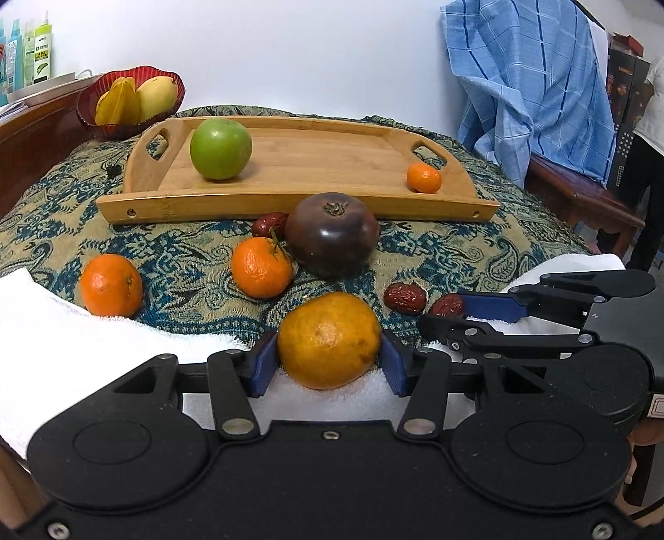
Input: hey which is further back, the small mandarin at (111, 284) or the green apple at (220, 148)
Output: The green apple, I'd say.
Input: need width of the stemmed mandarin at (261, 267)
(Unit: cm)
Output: roughly 3.8cm
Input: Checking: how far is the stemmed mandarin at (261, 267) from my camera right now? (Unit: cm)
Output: Looks like 18.5cm.
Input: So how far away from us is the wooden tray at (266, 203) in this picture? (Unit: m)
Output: Roughly 0.241m.
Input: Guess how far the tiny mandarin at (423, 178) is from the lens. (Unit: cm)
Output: It's roughly 30.4cm from the lens.
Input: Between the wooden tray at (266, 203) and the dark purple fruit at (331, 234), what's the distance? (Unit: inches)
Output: I'd say 2.8in.
